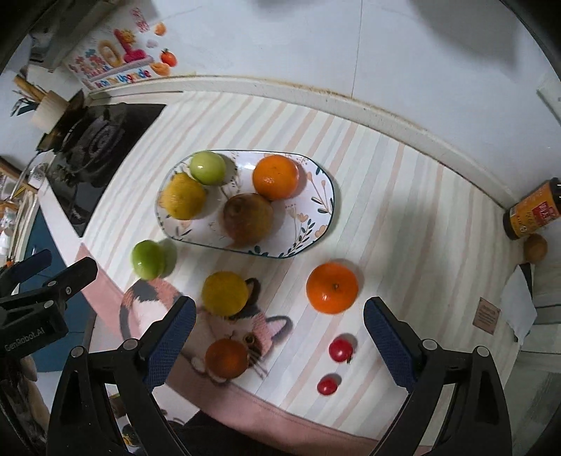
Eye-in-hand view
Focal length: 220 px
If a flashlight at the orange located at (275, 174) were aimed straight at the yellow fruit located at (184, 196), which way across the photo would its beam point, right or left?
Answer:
left
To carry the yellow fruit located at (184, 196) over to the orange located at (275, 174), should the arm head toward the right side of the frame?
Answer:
yes
